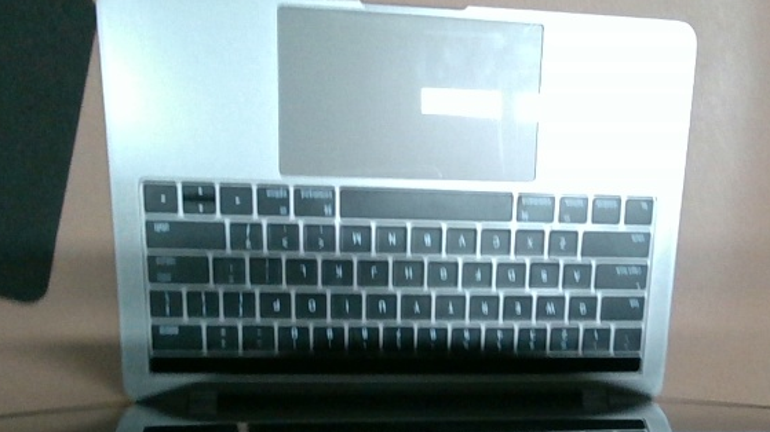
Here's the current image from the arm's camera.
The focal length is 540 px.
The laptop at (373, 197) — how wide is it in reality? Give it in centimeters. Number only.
20.4

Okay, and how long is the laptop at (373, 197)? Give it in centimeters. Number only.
30.3

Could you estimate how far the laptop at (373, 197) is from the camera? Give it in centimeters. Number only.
28.1

